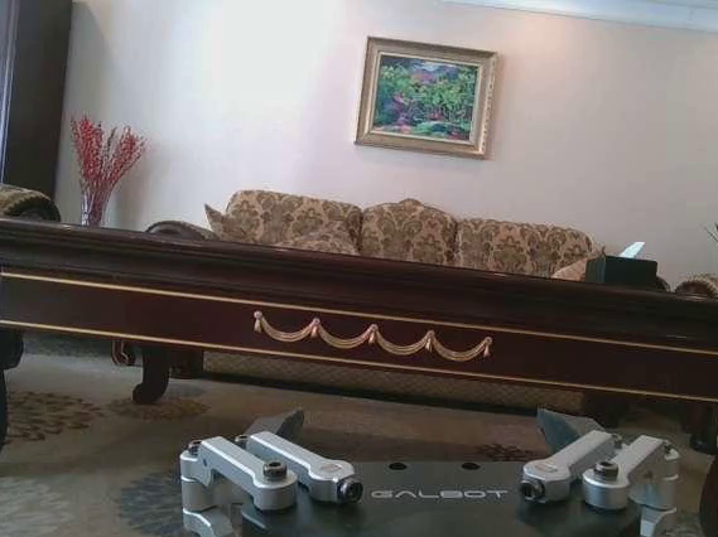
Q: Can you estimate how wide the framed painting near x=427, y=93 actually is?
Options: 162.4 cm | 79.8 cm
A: 79.8 cm
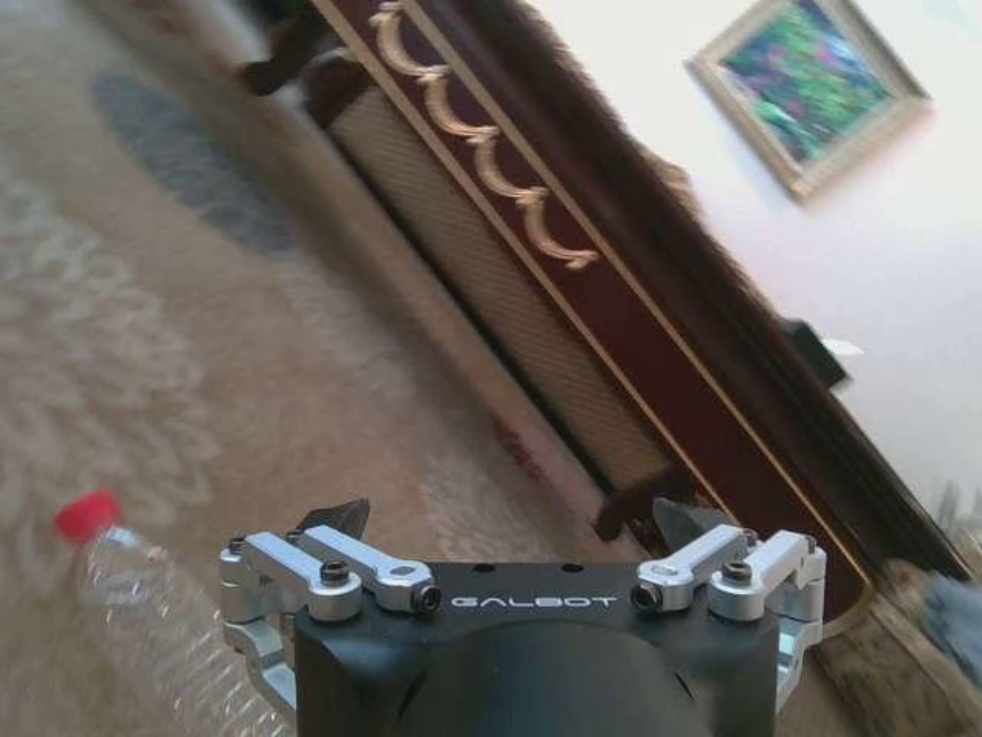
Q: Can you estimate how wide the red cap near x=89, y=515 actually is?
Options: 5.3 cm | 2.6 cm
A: 2.6 cm
